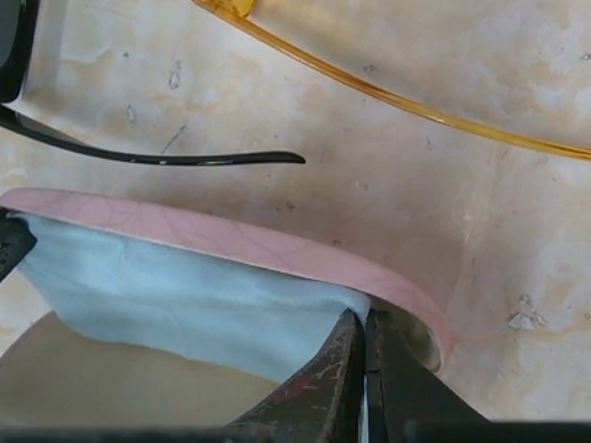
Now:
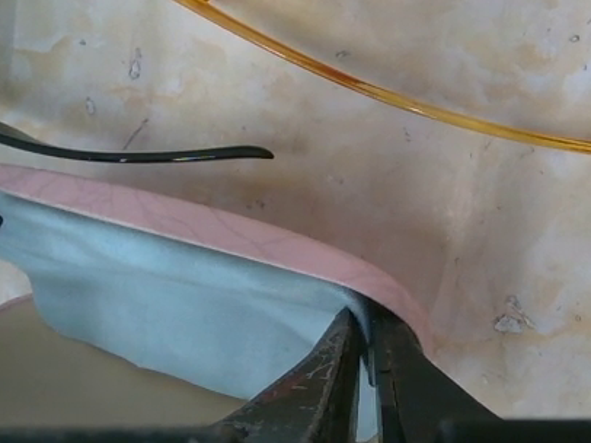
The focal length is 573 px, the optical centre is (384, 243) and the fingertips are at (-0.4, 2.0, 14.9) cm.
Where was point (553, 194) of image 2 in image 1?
[565, 200]
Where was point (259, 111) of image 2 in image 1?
[291, 120]
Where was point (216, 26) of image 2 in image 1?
[252, 41]
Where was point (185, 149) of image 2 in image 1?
[220, 153]
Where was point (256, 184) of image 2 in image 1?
[286, 188]
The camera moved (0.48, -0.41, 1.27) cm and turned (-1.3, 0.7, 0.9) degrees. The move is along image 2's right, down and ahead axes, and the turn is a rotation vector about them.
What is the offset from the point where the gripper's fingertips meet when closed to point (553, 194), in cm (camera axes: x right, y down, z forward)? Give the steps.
Match in image 1: (565, 200)
Lens distortion: small
With the camera's turn undone = (565, 200) rotated by (1.3, -0.7, -0.9) degrees = (557, 184)
Disparity in y = 184 − 194 = -10 px
Pixels from centre = 184 − 243 = -59 px
Depth = (focal length × move down − pixels from centre × move ahead) / disparity = (573 × (-0.41) − (-59) × 1.27) / (-10) = (-234.93 − (-74.93)) / (-10) = -160 / (-10) = 16.0 cm
Right of the camera = (x − centre x) × depth / focal length = (553 − 384) × 16.0 / 573 = 4.7 cm
Down from the camera = (y − centre y) × depth / focal length = (194 − 243) × 16.0 / 573 = -1.4 cm
From the fingertips = (right, down, depth) − fingertips = (4.7, -1.4, 16.0) − (-0.4, 2.0, 14.9) = (5.1, -3.4, 1.1) cm
If I closed now, would that point be between the fingertips? no
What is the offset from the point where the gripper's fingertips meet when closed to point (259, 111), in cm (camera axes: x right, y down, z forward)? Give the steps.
Match in image 1: (291, 120)
Lens distortion: small
With the camera's turn undone = (291, 120) rotated by (1.3, -0.7, -0.9) degrees = (281, 108)
Disparity in x = 281 − 259 = 22 px
Pixels from centre = 281 − 384 = -103 px
Depth = (focal length × move right − pixels from centre × move ahead) / disparity = (573 × 0.48 − (-103) × 1.27) / 22 = (275.04 − (-130.81)) / 22 = 405.85 / 22 = 18.4 cm
Right of the camera = (x − centre x) × depth / focal length = (259 − 384) × 18.4 / 573 = -4.0 cm
Down from the camera = (y − centre y) × depth / focal length = (111 − 243) × 18.4 / 573 = -4.2 cm
From the fingertips = (right, down, depth) − fingertips = (-4.0, -4.2, 18.4) − (-0.4, 2.0, 14.9) = (-3.6, -6.2, 3.5) cm
If I closed now, would that point be between the fingertips? no
